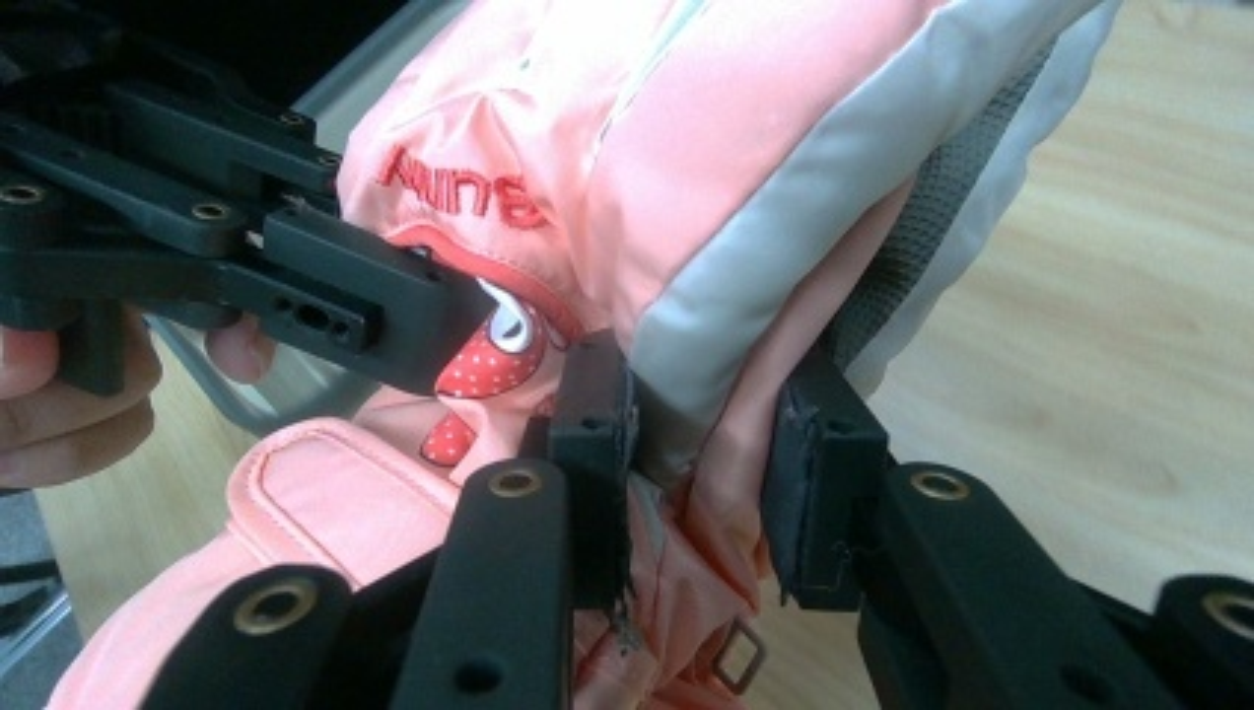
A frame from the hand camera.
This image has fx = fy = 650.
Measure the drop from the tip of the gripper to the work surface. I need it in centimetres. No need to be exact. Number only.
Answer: 15
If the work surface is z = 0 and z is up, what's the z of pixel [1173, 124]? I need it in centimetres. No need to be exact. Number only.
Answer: 0
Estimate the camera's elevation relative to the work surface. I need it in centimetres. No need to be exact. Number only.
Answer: 25
